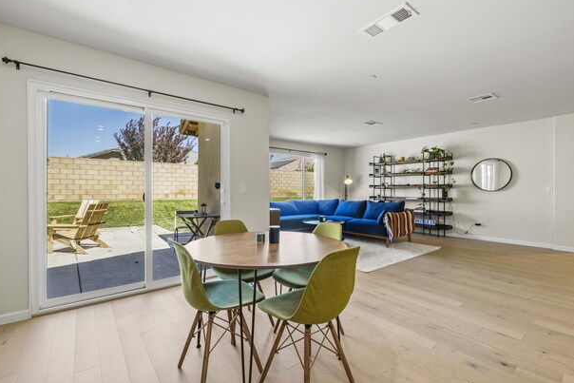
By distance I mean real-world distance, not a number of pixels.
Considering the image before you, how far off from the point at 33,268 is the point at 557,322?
14.8ft

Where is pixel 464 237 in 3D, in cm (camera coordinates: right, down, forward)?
(405, 104, 609)

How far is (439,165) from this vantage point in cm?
654

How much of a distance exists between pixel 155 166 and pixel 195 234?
104 cm

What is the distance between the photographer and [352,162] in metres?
8.68

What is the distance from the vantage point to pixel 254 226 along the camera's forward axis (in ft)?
12.3

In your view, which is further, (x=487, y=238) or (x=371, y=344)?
(x=487, y=238)

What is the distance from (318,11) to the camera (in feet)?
6.80

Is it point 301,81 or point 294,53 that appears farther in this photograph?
point 301,81

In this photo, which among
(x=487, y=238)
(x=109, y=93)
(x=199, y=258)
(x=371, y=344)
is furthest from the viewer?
(x=487, y=238)

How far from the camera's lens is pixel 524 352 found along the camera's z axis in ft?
6.05

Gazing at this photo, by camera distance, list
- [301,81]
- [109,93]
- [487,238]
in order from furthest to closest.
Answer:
[487,238], [301,81], [109,93]

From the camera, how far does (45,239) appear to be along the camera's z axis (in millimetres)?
2463

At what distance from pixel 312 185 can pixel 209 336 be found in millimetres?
6856

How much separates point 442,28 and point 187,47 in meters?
2.29

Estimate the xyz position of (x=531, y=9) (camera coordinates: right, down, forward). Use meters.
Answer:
(1.84, -1.37, 2.00)

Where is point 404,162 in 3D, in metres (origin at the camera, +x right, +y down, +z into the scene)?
(3.08, -0.77, 7.02)

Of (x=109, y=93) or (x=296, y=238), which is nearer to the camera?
(x=296, y=238)

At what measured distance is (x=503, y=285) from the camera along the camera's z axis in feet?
10.2

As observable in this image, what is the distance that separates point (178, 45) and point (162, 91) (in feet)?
2.10

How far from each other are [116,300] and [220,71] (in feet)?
8.78

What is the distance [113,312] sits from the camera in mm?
2493

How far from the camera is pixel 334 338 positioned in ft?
5.18
